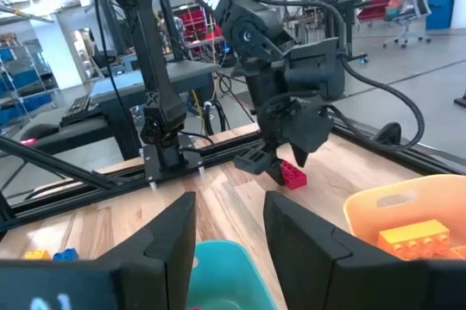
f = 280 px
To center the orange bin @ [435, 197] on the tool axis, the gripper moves 0.24 m to the right and 0.09 m down.
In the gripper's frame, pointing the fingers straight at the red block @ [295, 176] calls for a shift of 0.14 m to the right and 0.14 m down.
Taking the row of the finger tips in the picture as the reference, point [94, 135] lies above it.
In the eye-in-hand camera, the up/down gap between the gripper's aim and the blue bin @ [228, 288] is 0.18 m down.
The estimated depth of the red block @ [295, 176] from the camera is 0.47 m.
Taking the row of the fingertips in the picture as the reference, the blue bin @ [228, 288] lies below it.
